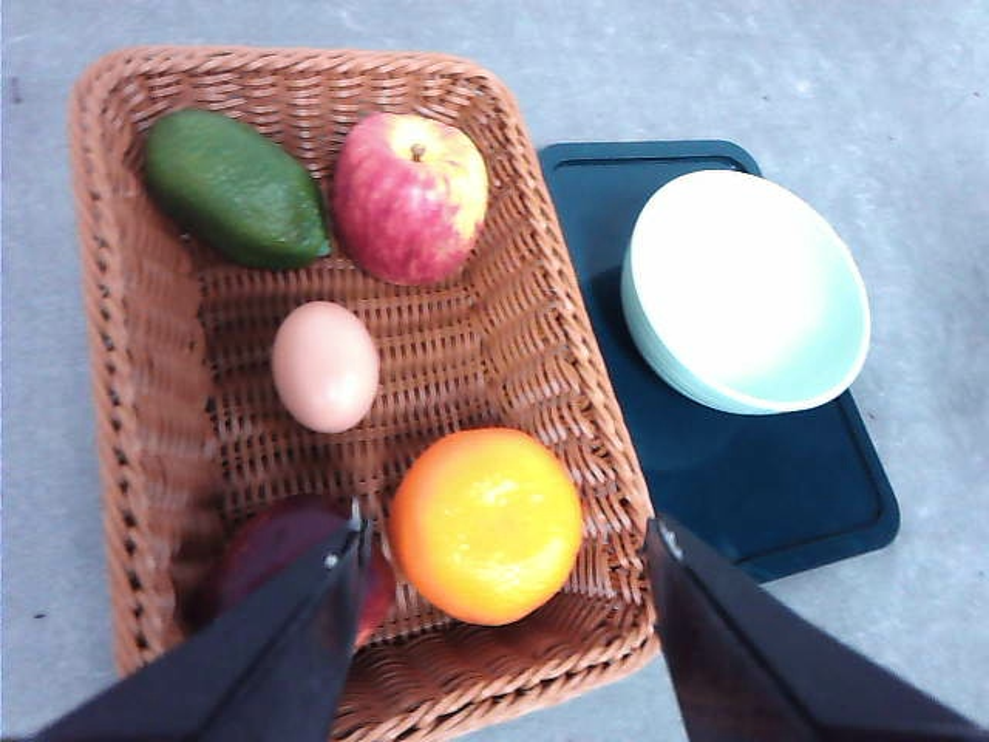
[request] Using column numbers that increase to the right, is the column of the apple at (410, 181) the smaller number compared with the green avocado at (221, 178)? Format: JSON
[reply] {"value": "no"}
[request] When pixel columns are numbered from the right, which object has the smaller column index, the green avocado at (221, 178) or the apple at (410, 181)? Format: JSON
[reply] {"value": "the apple"}
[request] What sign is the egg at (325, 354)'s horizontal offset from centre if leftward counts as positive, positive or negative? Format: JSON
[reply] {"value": "positive"}
